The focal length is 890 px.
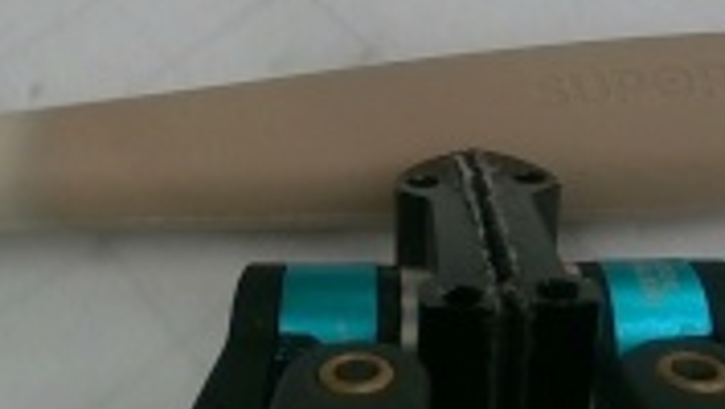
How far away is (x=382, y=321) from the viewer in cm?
7.4

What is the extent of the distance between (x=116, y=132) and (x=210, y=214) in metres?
0.01

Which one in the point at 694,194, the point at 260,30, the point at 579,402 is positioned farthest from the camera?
the point at 260,30

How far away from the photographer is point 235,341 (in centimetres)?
7.4

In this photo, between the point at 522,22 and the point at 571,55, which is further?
the point at 522,22

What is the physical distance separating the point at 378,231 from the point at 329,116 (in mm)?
15

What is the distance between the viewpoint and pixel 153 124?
0.10 meters

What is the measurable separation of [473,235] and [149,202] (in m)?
0.04

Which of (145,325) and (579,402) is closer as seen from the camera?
(579,402)

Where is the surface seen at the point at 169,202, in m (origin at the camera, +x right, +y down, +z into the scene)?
(-0.021, 0.000, 0.098)

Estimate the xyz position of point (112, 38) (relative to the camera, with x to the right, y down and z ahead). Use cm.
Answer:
(-3.9, -2.6, 13.8)

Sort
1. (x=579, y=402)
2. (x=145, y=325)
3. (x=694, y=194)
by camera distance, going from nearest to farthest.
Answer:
1. (x=579, y=402)
2. (x=694, y=194)
3. (x=145, y=325)

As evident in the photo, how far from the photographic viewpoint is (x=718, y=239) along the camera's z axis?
97 millimetres

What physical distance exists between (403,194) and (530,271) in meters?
0.02

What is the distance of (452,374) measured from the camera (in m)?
0.07

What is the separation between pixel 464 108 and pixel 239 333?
0.04 metres

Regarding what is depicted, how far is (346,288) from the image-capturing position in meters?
0.08

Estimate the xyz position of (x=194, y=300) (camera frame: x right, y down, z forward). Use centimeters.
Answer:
(-2.1, 1.2, 11.2)

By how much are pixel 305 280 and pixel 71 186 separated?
35 millimetres

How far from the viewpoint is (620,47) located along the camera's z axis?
3.85 inches

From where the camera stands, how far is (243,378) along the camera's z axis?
0.07 m

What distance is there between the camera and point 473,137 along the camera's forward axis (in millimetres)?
94
